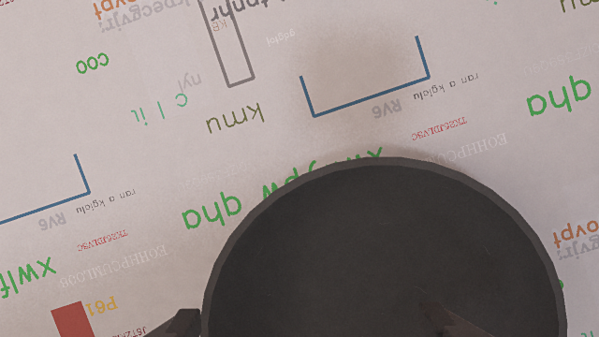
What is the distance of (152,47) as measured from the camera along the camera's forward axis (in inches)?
8.14

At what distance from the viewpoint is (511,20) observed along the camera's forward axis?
201 millimetres

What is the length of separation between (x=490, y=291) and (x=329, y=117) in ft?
0.33

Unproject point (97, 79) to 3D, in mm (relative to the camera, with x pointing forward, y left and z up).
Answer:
(209, 89, 40)

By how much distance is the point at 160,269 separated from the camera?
217 millimetres

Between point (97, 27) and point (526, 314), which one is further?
point (97, 27)

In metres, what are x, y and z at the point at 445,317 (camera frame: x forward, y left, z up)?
(0.143, -0.044, -0.045)

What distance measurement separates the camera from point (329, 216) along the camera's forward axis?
204 mm

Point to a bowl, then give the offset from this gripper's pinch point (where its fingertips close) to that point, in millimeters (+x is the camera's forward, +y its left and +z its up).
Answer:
(382, 257), offset (52, -33, 10)

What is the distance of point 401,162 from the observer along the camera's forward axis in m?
0.16

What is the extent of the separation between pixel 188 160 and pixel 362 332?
11.0cm

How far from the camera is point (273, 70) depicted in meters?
0.21

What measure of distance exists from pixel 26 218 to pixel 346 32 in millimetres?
167

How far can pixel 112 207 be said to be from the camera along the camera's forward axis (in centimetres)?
21.5

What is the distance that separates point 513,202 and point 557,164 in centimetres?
2.5

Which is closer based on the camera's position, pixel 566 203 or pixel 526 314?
pixel 526 314

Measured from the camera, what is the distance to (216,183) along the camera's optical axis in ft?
0.70
